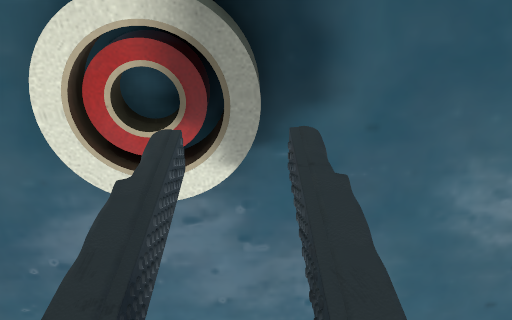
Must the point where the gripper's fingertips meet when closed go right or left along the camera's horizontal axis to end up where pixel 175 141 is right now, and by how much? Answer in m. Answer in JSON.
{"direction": "left", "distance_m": 0.020}

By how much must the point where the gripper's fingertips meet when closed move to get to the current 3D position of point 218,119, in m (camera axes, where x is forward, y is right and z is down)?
(0.081, -0.014, -0.018)

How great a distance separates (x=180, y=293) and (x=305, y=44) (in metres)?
0.187

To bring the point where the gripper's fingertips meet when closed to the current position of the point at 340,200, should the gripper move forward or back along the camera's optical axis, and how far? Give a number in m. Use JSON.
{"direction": "back", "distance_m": 0.051}

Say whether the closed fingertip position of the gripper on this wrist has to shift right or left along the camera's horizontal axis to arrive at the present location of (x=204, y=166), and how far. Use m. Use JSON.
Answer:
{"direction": "left", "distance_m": 0.020}

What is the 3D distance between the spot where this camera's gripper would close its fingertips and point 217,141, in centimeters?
6.2

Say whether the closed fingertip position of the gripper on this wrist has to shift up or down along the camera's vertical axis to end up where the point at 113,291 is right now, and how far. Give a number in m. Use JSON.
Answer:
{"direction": "down", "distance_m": 0.031}

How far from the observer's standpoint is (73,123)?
0.222 m

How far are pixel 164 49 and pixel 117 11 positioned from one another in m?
0.027

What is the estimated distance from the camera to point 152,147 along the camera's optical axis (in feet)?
0.489

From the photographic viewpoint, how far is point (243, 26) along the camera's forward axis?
0.227 meters

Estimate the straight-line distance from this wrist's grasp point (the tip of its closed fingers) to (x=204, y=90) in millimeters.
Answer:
64

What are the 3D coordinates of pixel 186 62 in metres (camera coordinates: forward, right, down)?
(0.215, -0.034, -0.047)

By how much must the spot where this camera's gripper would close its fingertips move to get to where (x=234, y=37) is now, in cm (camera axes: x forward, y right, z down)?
(3.6, -0.2, -5.2)

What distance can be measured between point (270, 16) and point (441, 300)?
0.230 metres

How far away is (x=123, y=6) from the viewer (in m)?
0.198

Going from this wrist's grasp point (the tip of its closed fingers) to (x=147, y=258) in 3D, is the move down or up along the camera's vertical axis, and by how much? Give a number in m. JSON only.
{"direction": "down", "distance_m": 0.028}

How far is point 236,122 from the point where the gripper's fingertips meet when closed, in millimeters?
57

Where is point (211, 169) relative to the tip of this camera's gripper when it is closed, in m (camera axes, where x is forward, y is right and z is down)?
(0.067, -0.016, 0.009)

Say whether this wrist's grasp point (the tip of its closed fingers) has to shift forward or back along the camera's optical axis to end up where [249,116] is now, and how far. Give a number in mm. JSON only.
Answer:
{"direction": "forward", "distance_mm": 54}
